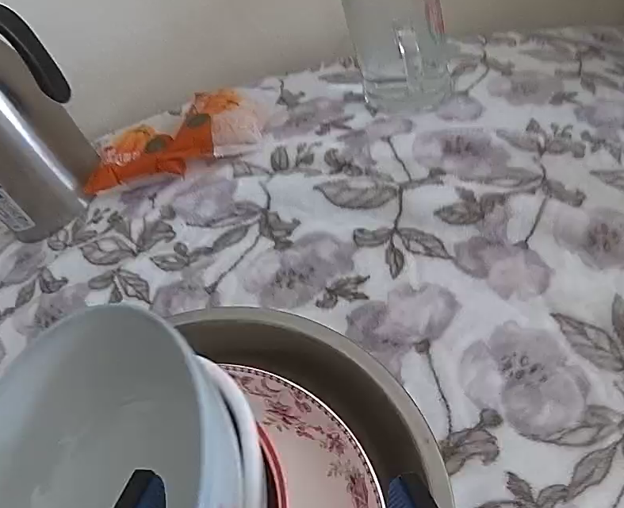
Q: What's the depth to the point at [356, 409]? Reply in plain English.
A: Around 20.4 cm.
Q: How far off is the point at [328, 281] from the point at [17, 426]? Reply in plain English.
A: That's roughly 21.6 cm.
Q: If you measured from the camera, would the point at [540, 496] or the point at [17, 426] be closer? Reply in plain English.
A: Looks like the point at [17, 426].
